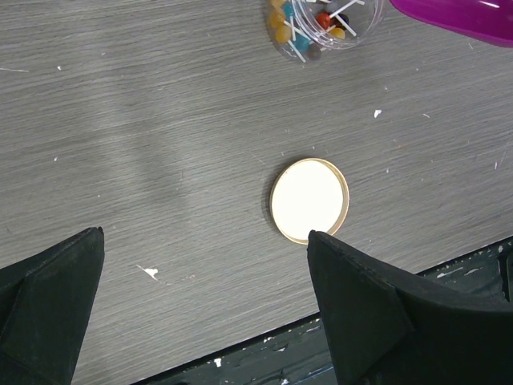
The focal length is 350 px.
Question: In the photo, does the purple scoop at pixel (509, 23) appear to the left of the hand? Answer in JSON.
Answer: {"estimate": false}

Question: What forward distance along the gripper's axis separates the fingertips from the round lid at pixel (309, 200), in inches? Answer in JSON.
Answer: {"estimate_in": 5.4}

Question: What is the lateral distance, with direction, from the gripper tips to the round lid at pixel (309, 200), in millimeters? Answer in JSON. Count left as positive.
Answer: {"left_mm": -101}

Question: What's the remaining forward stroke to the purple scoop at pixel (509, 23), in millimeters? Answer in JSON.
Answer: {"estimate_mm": 147}

